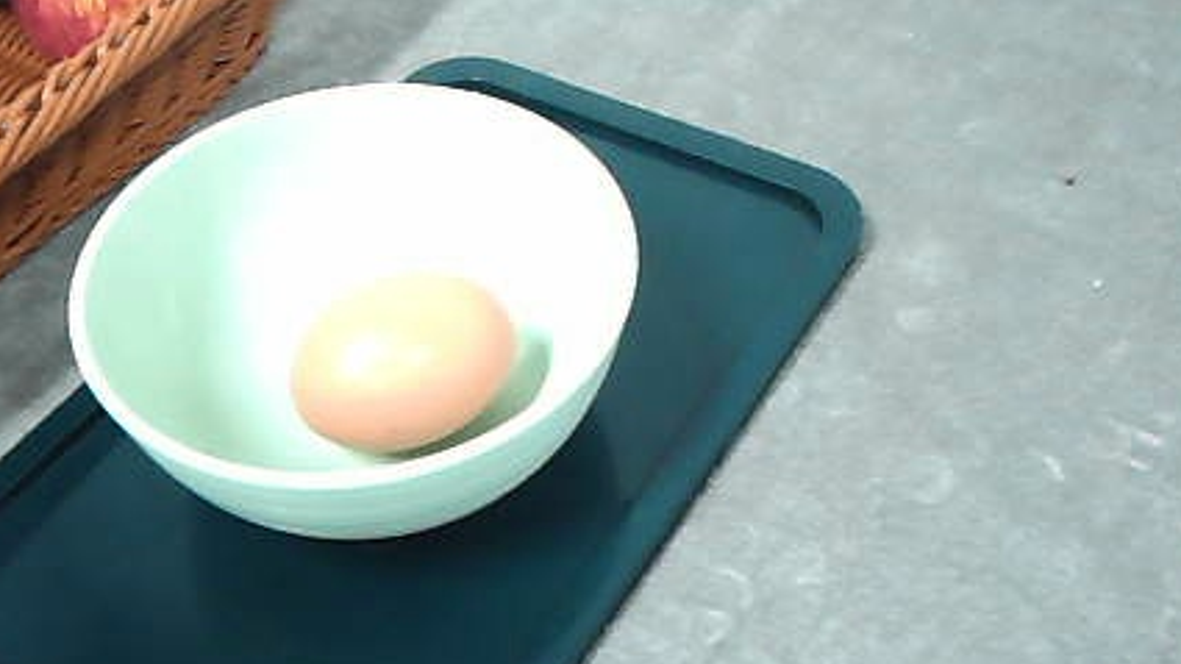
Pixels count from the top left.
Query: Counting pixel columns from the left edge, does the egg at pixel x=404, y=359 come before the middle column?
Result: Yes
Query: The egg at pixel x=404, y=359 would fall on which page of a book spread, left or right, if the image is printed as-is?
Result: Left
